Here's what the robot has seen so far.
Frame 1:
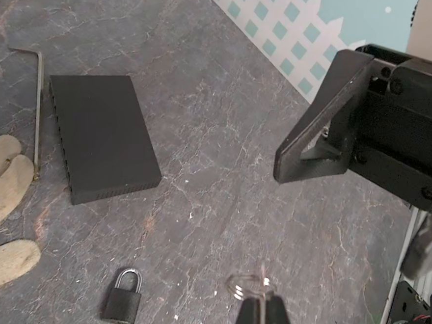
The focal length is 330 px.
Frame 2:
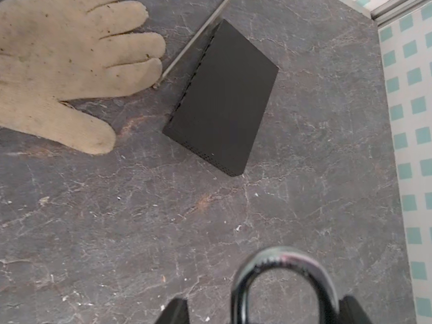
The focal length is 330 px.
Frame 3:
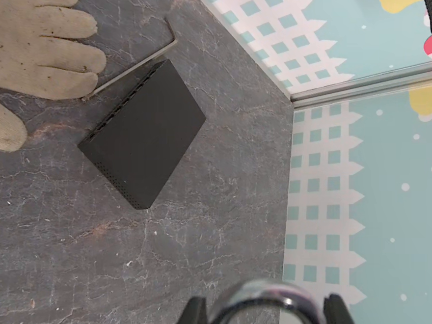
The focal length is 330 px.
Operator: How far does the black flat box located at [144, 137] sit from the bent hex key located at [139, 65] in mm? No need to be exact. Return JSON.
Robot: {"estimate_mm": 94}
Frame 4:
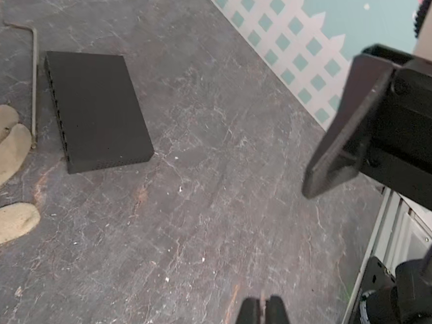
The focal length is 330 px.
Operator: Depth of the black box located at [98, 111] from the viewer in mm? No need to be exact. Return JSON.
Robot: {"estimate_mm": 426}
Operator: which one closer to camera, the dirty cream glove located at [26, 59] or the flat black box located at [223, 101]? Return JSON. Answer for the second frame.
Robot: {"estimate": "dirty cream glove"}
